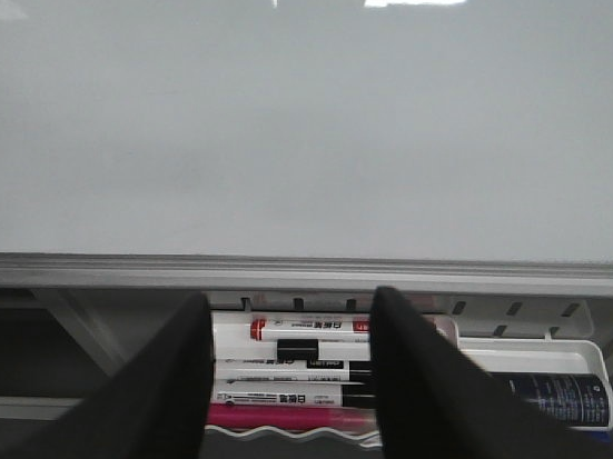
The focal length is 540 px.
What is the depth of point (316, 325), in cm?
42.1
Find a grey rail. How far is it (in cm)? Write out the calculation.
Pixel: (289, 272)
Edges: (289, 258), (289, 287)
Span in pixels = 287 - 258 = 29 px
Real span ≈ 1.5 cm
Depth = focal length · real span / span in pixels = 540 · 1.5 / 29 = 27.9 cm
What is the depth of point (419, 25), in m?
0.235
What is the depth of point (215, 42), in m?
0.244
